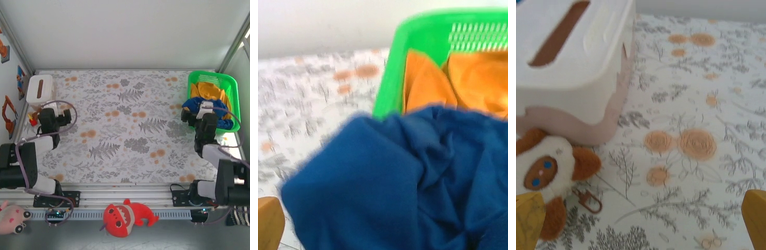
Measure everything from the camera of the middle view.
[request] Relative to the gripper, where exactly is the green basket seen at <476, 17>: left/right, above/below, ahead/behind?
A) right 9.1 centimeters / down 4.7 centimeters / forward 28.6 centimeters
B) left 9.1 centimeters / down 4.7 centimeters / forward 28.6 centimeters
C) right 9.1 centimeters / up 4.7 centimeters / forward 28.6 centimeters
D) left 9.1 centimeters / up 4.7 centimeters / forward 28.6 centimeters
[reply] C) right 9.1 centimeters / up 4.7 centimeters / forward 28.6 centimeters
